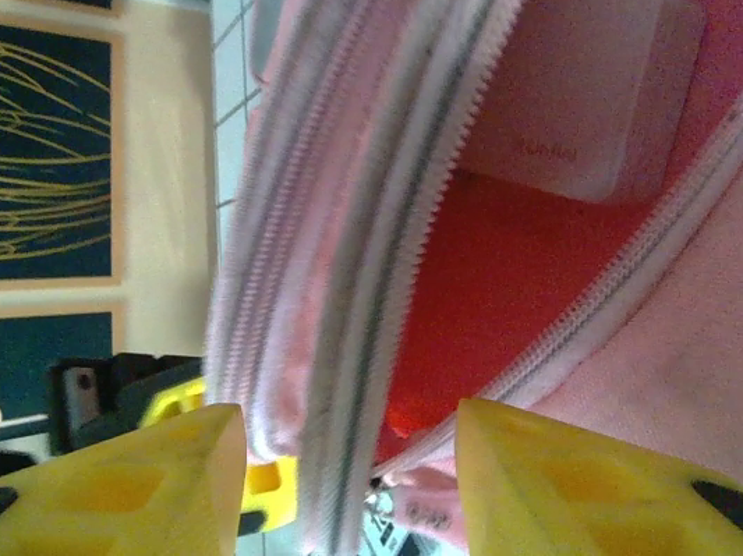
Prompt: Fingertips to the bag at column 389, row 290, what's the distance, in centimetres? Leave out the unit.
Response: 2.5

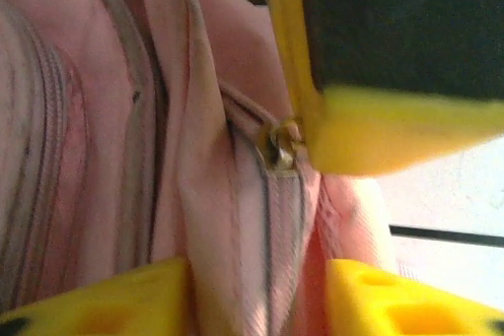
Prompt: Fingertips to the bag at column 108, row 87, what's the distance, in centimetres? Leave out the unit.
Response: 7.0

